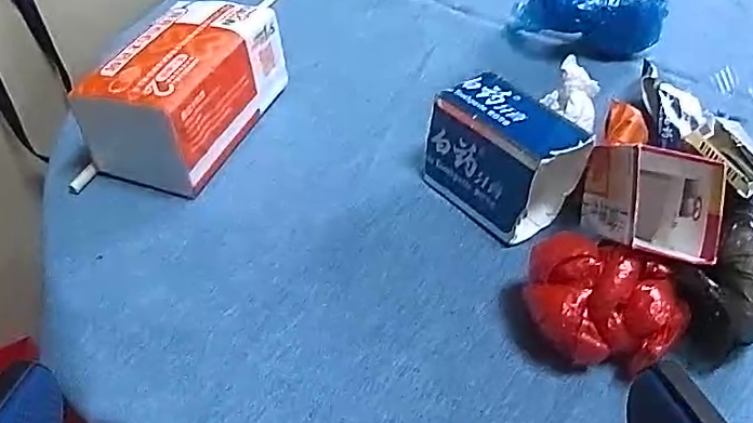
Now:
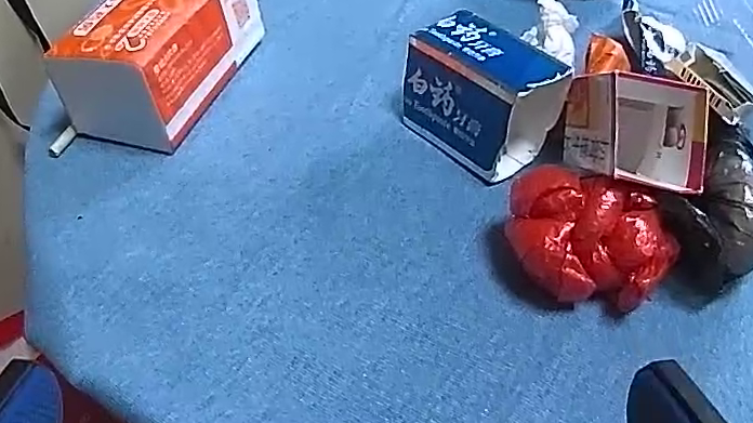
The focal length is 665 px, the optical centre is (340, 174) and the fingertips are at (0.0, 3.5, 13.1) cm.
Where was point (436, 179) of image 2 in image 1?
[455, 237]
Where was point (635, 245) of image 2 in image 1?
[649, 313]
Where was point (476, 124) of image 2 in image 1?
[497, 187]
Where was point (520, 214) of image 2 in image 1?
[539, 280]
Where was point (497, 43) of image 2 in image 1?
[520, 108]
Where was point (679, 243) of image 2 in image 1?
[691, 312]
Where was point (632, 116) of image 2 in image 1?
[650, 186]
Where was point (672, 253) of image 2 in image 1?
[683, 321]
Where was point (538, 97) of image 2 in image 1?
[559, 164]
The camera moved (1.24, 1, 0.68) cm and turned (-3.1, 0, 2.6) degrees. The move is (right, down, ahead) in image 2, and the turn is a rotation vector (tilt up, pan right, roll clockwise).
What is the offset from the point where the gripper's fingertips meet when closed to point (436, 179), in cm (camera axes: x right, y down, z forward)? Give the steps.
Same point in image 1: (455, 237)
Lens distortion: small
Without the rotation = (455, 237) rotated by (3.1, 0, -2.6) degrees = (457, 196)
Shift in x = 457 - 436 = 21 px
Pixels from centre = 457 - 340 = 117 px
Depth = (focal length * move right - pixels from centre * move ahead) / shift = (665 * 1.24 - 117 * 0.68) / 21 = (824.6 - 79.56) / 21 = 745.04 / 21 = 35.5 cm
Right of the camera = (x - centre x) * depth / focal length = (436 - 340) * 35.5 / 665 = 5.1 cm
Down from the camera = (y - centre y) * depth / focal length = (179 - 174) * 35.5 / 665 = 0.3 cm
Offset = (right, down, depth) - fingertips = (5.1, 0.3, 35.5) - (0.0, 3.5, 13.1) = (5.1, -3.2, 22.4) cm
Is that point where the fingertips would close? no
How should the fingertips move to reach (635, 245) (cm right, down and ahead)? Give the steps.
Same point in image 1: (649, 313)
Lens distortion: too large to triangulate
Estimated depth: about 26.6 cm
Right of the camera: about 12.7 cm
Down from the camera: about 3.0 cm
Offset = (right, down, depth) - fingertips = (12.7, 3.0, 26.6) - (0.0, 3.5, 13.1) = (12.7, -0.5, 13.5) cm
Is that point where the fingertips would close? no
